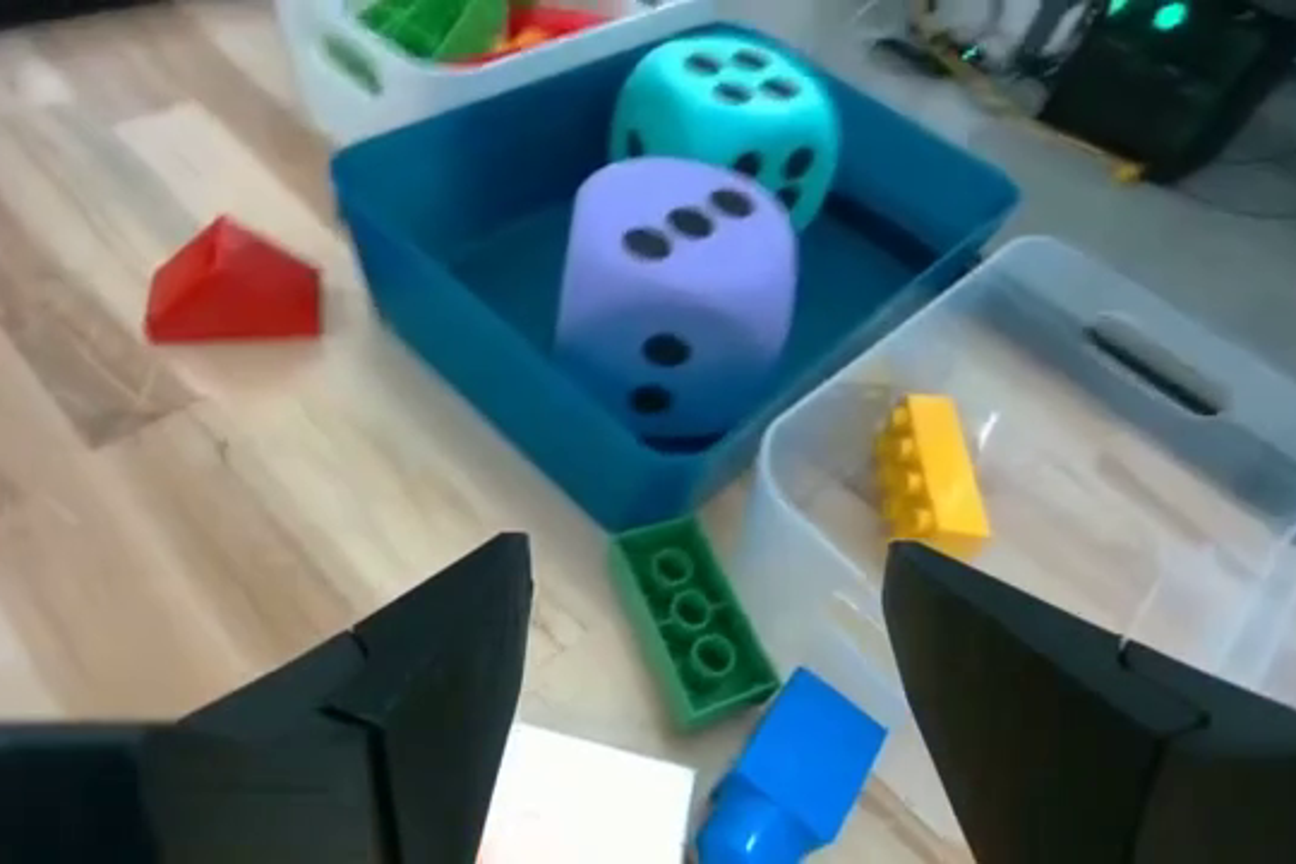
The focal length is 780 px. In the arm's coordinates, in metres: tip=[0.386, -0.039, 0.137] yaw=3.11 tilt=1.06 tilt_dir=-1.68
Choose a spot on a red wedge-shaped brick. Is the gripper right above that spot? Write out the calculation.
Red wedge-shaped brick: at (231, 282)
Spot straight below the gripper: (604, 817)
Gap right in the image ≈ -0.150 m
Gap up in the image ≈ 0.175 m
Image right, in the arm's axes = (cos(yaw), sin(yaw)) = (cos(3.11), sin(3.11)) = (-1.000, 0.032)
Image up, in the arm's axes = (-sin(yaw), cos(yaw)) = (-0.032, -1.000)
Move = gap right × image right + gap up × image up = -0.150 × (-1.000, 0.032) + 0.175 × (-0.032, -1.000) = (0.144, -0.180) m
New position = tip + move = (0.386, -0.039) + (0.144, -0.180) = (0.530, -0.219) m
Distance to move = √(0.144² + (-0.180)²) = 0.231 m
Lined up (within 0.02 m)? 0.231 ≥ 0.02, so no
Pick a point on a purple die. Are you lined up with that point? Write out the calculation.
Purple die: at (670, 294)
Spot straight below the gripper: (604, 817)
Gap right in the image ≈ 0.009 m
Gap up in the image ≈ 0.143 m
Image right, in the arm's axes = (cos(yaw), sin(yaw)) = (cos(3.11), sin(3.11)) = (-1.000, 0.032)
Image up, in the arm's axes = (-sin(yaw), cos(yaw)) = (-0.032, -1.000)
Move = gap right × image right + gap up × image up = 0.009 × (-1.000, 0.032) + 0.143 × (-0.032, -1.000) = (-0.014, -0.143) m
New position = tip + move = (0.386, -0.039) + (-0.014, -0.143) = (0.372, -0.182) m
Distance to move = √((-0.014)² + (-0.143)²) = 0.144 m
Lined up (within 0.02 m)? 0.144 ≥ 0.02, so no
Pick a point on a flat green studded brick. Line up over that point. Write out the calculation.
Flat green studded brick: at (690, 620)
Spot straight below the gripper: (604, 817)
Gap right in the image ≈ 0.026 m
Gap up in the image ≈ 0.062 m
Image right, in the arm's axes = (cos(yaw), sin(yaw)) = (cos(3.11), sin(3.11)) = (-1.000, 0.032)
Image up, in the arm's axes = (-sin(yaw), cos(yaw)) = (-0.032, -1.000)
Move = gap right × image right + gap up × image up = 0.026 × (-1.000, 0.032) + 0.062 × (-0.032, -1.000) = (-0.028, -0.061) m
New position = tip + move = (0.386, -0.039) + (-0.028, -0.061) = (0.358, -0.100) m
Distance to move = √((-0.028)² + (-0.061)²) = 0.067 m
Lined up already (within 0.02 m)? 0.067 ≥ 0.02, so no
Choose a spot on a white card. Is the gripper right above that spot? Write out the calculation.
White card: at (572, 805)
Spot straight below the gripper: (604, 817)
Gap right in the image ≈ -0.009 m
Gap up in the image ≈ 0.003 m
Image right, in the arm's axes = (cos(yaw), sin(yaw)) = (cos(3.11), sin(3.11)) = (-1.000, 0.032)
Image up, in the arm's axes = (-sin(yaw), cos(yaw)) = (-0.032, -1.000)
Move = gap right × image right + gap up × image up = -0.009 × (-1.000, 0.032) + 0.003 × (-0.032, -1.000) = (0.009, -0.003) m
New position = tip + move = (0.386, -0.039) + (0.009, -0.003) = (0.395, -0.042) m
Distance to move = √(0.009² + (-0.003)²) = 0.009 m
Lined up (within 0.02 m)? 0.009 < 0.02, so yes
